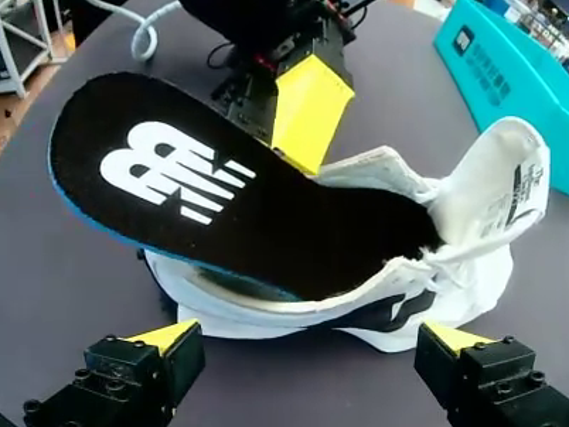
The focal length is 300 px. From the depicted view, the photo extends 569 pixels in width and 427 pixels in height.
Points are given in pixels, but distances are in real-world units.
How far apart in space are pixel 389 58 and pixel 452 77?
0.137 metres

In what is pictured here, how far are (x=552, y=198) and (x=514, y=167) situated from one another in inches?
16.21

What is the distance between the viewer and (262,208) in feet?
0.357

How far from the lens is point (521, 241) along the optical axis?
28.9 centimetres

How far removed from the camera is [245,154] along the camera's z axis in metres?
0.104

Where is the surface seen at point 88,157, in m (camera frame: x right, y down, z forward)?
(-0.055, -0.015, 0.069)

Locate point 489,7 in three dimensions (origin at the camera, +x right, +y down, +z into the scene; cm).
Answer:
(289.6, -307.5, 279.8)

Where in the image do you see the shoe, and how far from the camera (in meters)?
(480, 202), 0.135 meters

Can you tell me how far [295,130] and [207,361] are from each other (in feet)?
0.548

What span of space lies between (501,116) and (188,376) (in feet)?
1.503

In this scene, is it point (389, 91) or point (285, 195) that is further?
point (389, 91)

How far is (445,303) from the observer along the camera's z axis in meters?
0.179

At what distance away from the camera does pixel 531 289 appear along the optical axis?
0.844 ft

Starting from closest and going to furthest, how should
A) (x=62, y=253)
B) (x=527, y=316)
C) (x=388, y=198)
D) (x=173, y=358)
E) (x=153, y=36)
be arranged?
(x=173, y=358) → (x=388, y=198) → (x=62, y=253) → (x=527, y=316) → (x=153, y=36)

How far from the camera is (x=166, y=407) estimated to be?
0.230ft

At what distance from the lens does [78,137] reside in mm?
67

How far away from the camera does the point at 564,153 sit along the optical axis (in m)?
0.282

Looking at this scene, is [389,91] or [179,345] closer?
[179,345]
